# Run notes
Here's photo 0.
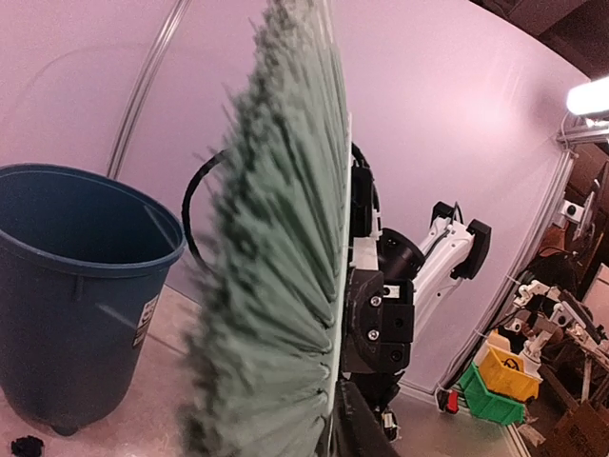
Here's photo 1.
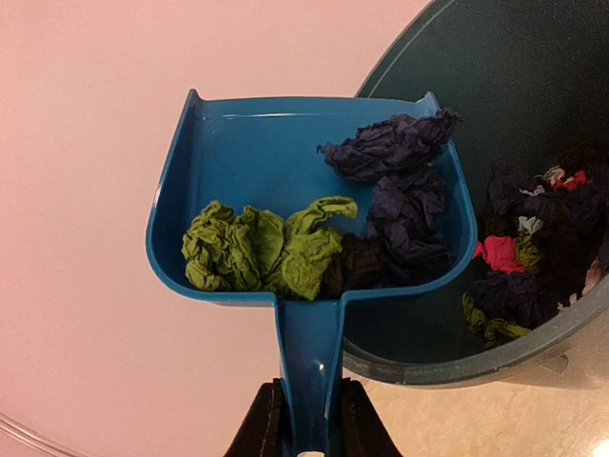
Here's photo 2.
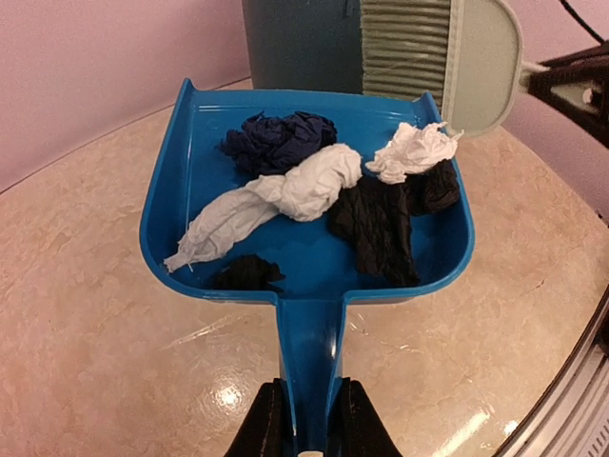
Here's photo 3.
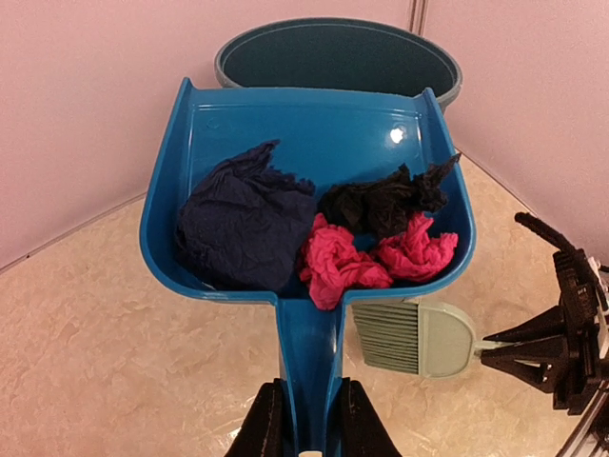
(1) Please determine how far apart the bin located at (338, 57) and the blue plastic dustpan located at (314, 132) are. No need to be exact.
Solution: 322 millimeters
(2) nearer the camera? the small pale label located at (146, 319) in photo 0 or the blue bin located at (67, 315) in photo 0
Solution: The blue bin
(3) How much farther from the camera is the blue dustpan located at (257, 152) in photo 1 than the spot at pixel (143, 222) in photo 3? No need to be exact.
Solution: 44 millimeters
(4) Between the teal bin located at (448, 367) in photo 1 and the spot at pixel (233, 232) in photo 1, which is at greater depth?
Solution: The spot at pixel (233, 232) in photo 1
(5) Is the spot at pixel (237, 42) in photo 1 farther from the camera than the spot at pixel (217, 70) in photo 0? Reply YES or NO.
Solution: NO
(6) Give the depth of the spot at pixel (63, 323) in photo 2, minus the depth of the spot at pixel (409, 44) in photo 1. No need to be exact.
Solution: 105 millimeters
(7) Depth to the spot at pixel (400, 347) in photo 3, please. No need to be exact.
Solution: 294 millimeters
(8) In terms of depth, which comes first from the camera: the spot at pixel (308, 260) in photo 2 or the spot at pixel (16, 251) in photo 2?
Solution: The spot at pixel (308, 260) in photo 2
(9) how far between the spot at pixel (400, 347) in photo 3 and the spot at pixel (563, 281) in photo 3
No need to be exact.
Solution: 161 millimeters
